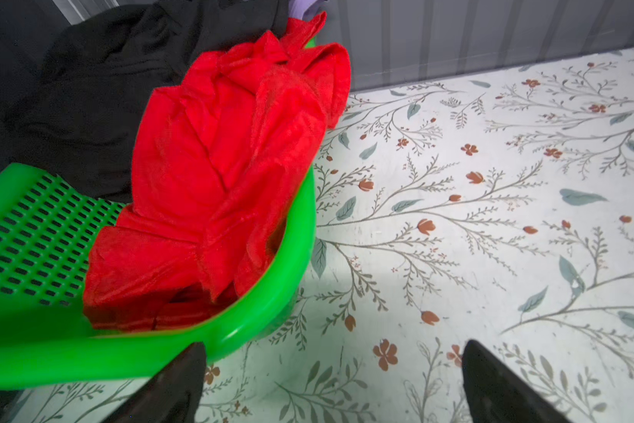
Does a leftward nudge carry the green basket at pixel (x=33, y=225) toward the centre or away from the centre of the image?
away from the centre
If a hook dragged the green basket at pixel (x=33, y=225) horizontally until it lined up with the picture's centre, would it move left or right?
right
